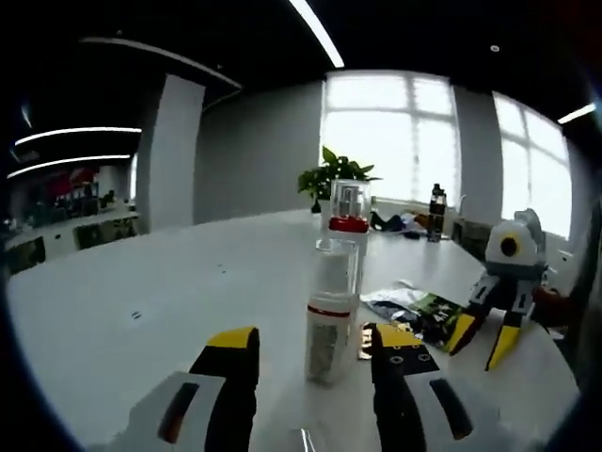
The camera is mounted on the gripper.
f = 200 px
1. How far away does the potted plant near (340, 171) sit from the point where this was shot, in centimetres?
86.0
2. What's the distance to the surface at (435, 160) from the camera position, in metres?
1.865
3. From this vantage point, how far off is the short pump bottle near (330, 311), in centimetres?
11.9
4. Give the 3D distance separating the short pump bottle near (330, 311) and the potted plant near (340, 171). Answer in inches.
32.5
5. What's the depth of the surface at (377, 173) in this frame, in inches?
85.5
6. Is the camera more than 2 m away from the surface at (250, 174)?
Yes.
